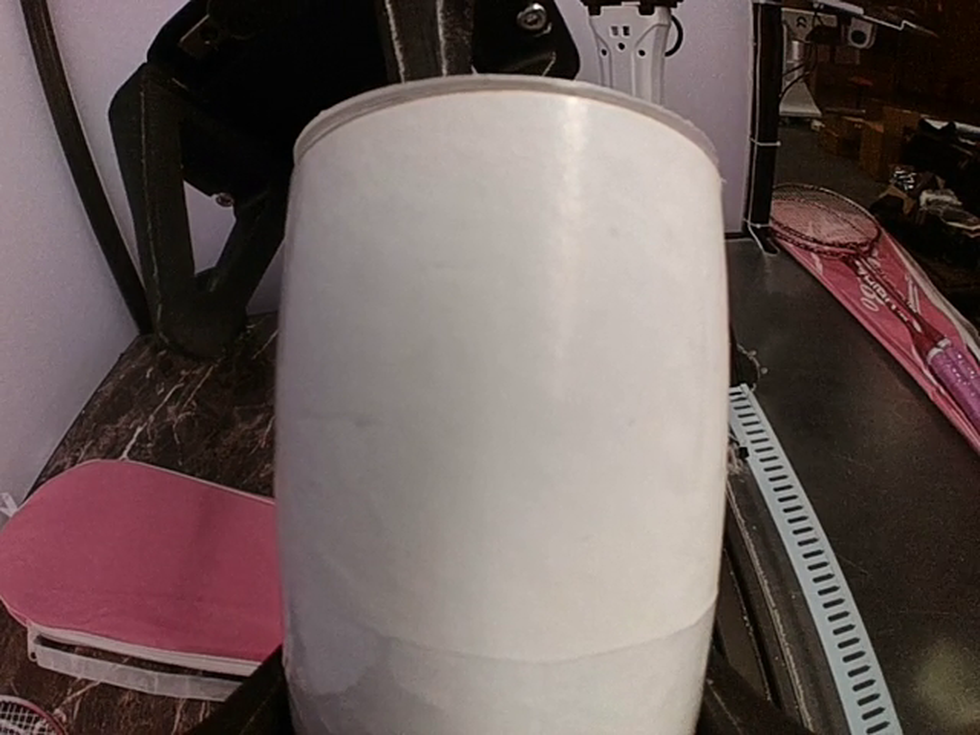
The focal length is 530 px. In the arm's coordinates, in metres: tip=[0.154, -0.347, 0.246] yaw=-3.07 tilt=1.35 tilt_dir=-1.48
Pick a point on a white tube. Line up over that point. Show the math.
White tube: at (501, 409)
Spot straight below the gripper: (489, 648)
Error right in the image ≈ 0.008 m
Error up in the image ≈ -0.008 m, ignoring height (the point only appears above the landing spot because of the viewpoint)
Image right, in the arm's axes = (cos(yaw), sin(yaw)) = (cos(-3.07), sin(-3.07)) = (-0.997, -0.072)
Image up, in the arm's axes = (-sin(yaw), cos(yaw)) = (0.072, -0.997)
Move = error right × image right + error up × image up = 0.008 × (-0.997, -0.072) + (-0.008) × (0.072, -0.997) = (-0.009, 0.007) m
New position = tip + move = (0.154, -0.347) + (-0.009, 0.007) = (0.145, -0.340) m
Length of the move = √((-0.009)² + 0.007²) = 0.011 m
Lined up already (within 0.02 m)? 0.011 < 0.02, so yes
